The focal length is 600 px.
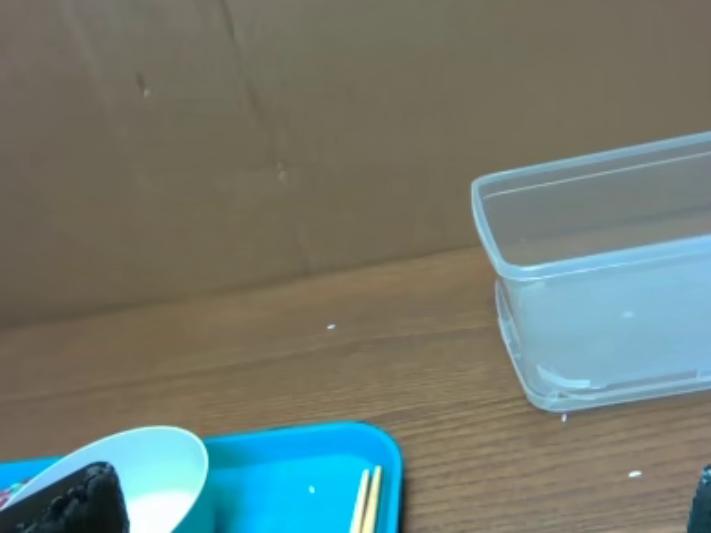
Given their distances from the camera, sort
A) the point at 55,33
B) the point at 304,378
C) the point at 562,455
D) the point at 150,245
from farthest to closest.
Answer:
the point at 150,245 > the point at 55,33 > the point at 304,378 > the point at 562,455

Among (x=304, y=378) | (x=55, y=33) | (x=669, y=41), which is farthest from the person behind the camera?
(x=55, y=33)

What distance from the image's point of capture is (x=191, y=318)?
2.090 feet

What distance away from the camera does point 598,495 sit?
0.299 meters

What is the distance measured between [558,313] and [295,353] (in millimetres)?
252

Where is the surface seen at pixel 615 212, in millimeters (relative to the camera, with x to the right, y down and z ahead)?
(214, -44, 473)

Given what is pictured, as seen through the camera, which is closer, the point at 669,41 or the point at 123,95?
the point at 669,41

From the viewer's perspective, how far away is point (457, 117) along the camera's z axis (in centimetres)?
56.6

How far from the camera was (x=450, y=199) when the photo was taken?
0.604 metres

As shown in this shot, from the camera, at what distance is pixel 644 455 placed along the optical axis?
1.033ft

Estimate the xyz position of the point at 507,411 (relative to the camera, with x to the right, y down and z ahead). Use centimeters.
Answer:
(9.9, 9.5, 37.8)

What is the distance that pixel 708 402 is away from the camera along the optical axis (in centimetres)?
33.6

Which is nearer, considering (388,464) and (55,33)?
(388,464)

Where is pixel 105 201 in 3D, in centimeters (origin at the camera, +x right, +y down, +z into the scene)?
(-26.2, -6.8, 64.9)

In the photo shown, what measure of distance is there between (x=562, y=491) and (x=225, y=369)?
31.0cm

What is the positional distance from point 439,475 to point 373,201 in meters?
0.332

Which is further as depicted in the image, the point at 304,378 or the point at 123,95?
the point at 123,95

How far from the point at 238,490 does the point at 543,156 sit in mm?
410

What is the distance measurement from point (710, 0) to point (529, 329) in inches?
14.65

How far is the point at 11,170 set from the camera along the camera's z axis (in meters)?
0.645

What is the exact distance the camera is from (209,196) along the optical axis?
63.3 cm

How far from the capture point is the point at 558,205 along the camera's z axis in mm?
471

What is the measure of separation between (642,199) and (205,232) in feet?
1.429
